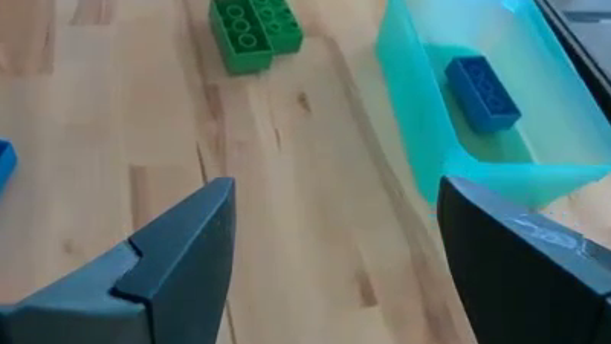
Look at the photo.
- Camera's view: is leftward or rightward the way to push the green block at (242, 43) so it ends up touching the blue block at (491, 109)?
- rightward
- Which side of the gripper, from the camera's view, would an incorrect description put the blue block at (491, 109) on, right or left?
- left
